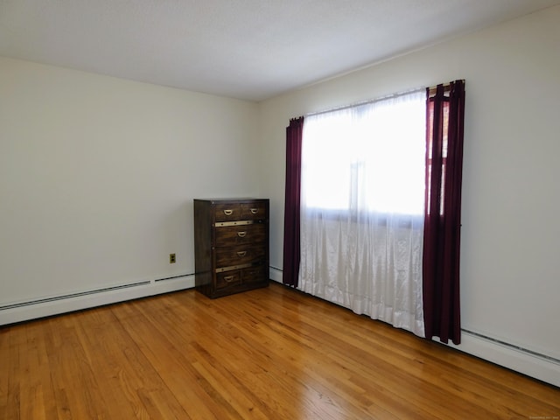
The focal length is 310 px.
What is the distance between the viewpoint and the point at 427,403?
176cm

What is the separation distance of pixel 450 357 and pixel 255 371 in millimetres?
1413

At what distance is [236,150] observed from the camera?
13.5 ft

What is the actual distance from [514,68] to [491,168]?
651 millimetres

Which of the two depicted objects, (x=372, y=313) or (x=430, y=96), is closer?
(x=430, y=96)

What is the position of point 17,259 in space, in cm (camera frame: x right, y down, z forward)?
(-234, 44, 275)

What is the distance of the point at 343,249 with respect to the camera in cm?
311

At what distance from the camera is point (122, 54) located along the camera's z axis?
2592 mm

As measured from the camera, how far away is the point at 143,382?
1.94 meters

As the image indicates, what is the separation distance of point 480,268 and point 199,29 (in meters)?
2.59

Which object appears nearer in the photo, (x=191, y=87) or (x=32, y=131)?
(x=32, y=131)

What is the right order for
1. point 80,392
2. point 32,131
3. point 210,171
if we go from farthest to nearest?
point 210,171
point 32,131
point 80,392

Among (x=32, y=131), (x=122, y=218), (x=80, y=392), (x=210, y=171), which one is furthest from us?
(x=210, y=171)

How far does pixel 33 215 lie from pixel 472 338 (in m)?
3.78

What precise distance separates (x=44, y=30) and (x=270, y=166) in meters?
2.55

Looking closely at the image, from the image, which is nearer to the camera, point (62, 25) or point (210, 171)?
point (62, 25)

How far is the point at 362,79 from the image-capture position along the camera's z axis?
2916 millimetres

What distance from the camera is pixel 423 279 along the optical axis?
2.43 m

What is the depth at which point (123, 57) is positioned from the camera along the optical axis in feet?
8.69

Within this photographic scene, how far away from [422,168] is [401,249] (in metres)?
0.69

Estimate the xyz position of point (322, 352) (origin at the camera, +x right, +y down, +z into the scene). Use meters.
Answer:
(0.32, 1.07, 2.32)

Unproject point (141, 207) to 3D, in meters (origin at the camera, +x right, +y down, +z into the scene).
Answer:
(-1.52, -0.02, 3.39)

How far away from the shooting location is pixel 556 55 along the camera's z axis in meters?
1.86
